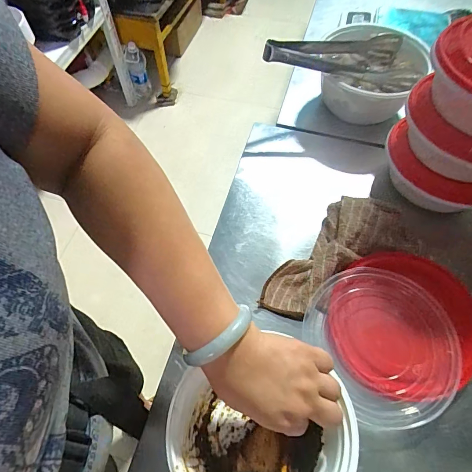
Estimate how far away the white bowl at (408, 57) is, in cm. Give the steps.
Opposite edges: (322, 73), (429, 72)
True size ≈ 17.2 cm
Size in the image = sqrt((429 - 322)^2 + (73 - 72)^2) = 107 px
Focal length ≈ 340 px
Distance = focal length * true size / size in the image = 340 * 17.2 / 107 = 54.7 cm
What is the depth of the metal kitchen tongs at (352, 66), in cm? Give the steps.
Opposite edges: (262, 57), (400, 48)
True size ≈ 20.6 cm
Size in the image = sqrt((400 - 262)^2 + (57 - 48)^2) = 138 px
Distance = focal length * true size / size in the image = 340 * 20.6 / 138 = 50.8 cm
